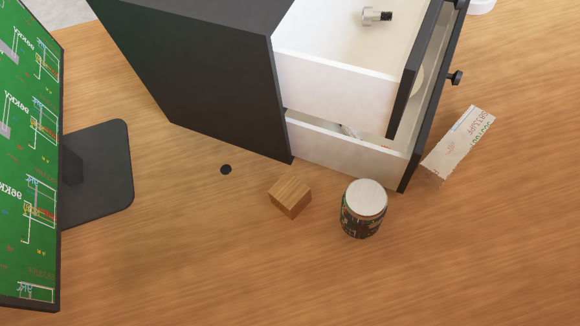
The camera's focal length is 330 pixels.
the surface at column 360, row 112-the box at column 454, row 146 closer to camera	The surface at column 360, row 112
the jar at column 363, row 208-the surface at column 257, row 135 closer to camera	The jar at column 363, row 208
the surface at column 257, row 39-the surface at column 63, row 226 closer to camera	The surface at column 257, row 39
the surface at column 86, row 171-the monitor at column 43, row 163 closer to camera	The monitor at column 43, row 163
closer: the surface at column 457, row 65 or the bolt at column 374, row 15	The bolt at column 374, row 15
the surface at column 227, row 284 depth (from camera)	525 millimetres
est. distance the monitor at column 43, row 163 to the jar at column 363, row 208	497 millimetres
